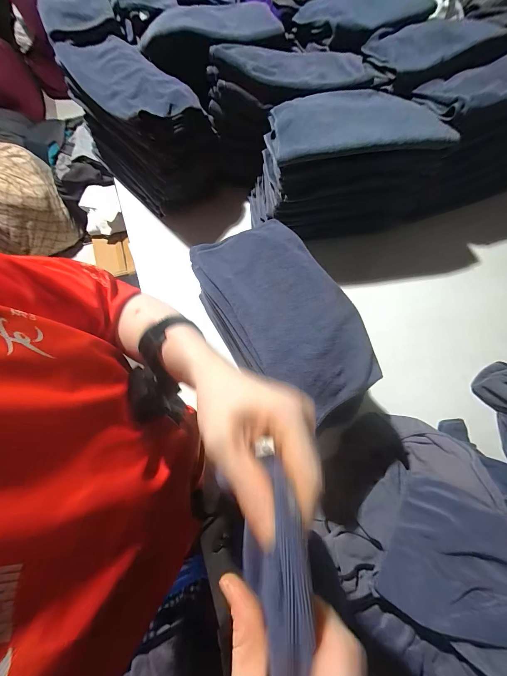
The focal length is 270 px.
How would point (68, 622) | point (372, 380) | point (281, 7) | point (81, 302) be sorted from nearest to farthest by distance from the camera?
point (68, 622) → point (81, 302) → point (372, 380) → point (281, 7)

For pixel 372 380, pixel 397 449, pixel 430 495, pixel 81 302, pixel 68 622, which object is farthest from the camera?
pixel 397 449

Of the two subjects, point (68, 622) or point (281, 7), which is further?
point (281, 7)

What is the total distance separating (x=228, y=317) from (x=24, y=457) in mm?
290

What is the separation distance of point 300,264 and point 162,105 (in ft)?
1.603

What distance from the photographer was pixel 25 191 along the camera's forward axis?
125.8cm

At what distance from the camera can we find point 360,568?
17.74 inches

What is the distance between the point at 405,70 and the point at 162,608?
5.475ft

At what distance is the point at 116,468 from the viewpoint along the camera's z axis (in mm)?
233

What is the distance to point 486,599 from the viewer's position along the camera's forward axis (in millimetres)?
383

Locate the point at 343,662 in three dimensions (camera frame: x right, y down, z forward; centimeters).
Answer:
(3.9, 13.9, 11.8)

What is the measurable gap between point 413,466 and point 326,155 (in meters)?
0.612

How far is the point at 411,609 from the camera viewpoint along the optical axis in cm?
39.7

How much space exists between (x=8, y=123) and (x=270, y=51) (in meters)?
2.020

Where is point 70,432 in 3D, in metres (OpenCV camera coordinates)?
(-0.139, 0.072, 0.208)

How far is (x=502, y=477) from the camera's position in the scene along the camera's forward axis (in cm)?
47.9

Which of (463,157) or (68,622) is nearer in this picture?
(68,622)

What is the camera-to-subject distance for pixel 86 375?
24.0cm

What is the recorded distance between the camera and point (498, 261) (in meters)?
0.693

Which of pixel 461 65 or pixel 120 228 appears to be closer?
pixel 461 65

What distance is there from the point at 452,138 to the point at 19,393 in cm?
77.6

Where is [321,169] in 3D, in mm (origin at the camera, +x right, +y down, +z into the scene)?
(135, -335, 544)

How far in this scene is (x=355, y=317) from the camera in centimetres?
41.1
